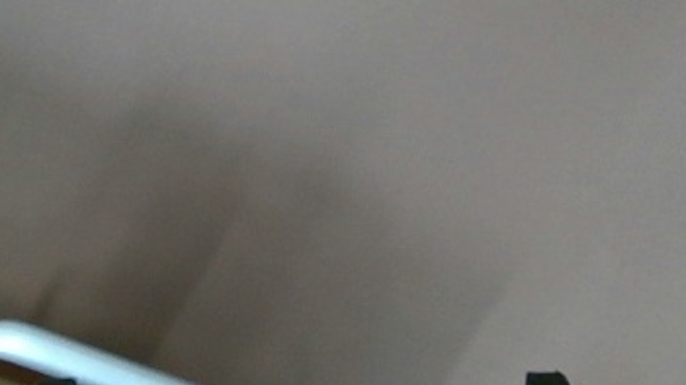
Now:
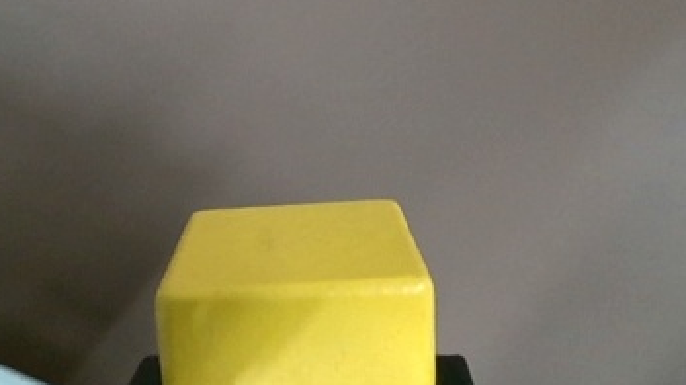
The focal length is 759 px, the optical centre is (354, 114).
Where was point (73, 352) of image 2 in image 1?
[149, 339]
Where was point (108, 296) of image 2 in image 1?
[174, 280]
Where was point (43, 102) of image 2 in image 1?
[83, 92]
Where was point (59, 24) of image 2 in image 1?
[85, 13]
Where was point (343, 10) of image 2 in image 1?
out of view
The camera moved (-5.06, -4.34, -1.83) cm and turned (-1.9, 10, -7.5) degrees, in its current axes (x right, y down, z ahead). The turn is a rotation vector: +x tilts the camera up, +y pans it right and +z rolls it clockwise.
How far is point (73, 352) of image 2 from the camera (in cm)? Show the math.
Match in image 1: (149, 339)
Lens distortion: small
Corrected for the turn = (149, 339) rotated by (1.9, -10, 7.5) degrees = (-27, 287)
Disparity in x = -27 - 73 = -100 px
Pixels from centre = -27 - 354 = -381 px
Depth = (focal length * move right - pixels from centre * move ahead) / disparity = (759 * (-5.06) - (-381) * (-1.83)) / (-100) = (-3840.54 - 697.23) / (-100) = -4537.77 / (-100) = 45.4 cm
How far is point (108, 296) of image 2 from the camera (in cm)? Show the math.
Match in image 1: (174, 280)
Lens distortion: small
Corrected for the turn = (174, 280) rotated by (1.9, -10, 7.5) degrees = (8, 228)
Disparity in x = 8 - 108 = -100 px
Pixels from centre = 8 - 354 = -346 px
Depth = (focal length * move right - pixels from centre * move ahead) / disparity = (759 * (-5.06) - (-346) * (-1.83)) / (-100) = (-3840.54 - 633.18) / (-100) = -4473.72 / (-100) = 44.7 cm
